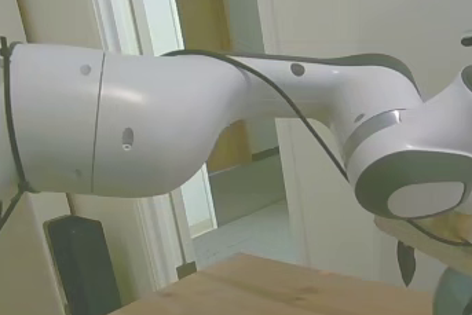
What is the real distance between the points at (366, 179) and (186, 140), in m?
0.159
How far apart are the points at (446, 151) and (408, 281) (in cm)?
29.9
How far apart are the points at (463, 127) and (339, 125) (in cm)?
11.9
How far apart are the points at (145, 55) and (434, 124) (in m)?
0.238
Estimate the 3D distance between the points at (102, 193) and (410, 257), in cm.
40.5
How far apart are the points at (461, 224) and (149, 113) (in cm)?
32.5
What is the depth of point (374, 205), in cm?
48.0
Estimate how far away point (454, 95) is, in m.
0.459
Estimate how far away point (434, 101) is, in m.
0.467
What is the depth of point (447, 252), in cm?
62.1
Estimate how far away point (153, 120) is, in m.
0.371
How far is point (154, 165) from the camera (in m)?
0.382
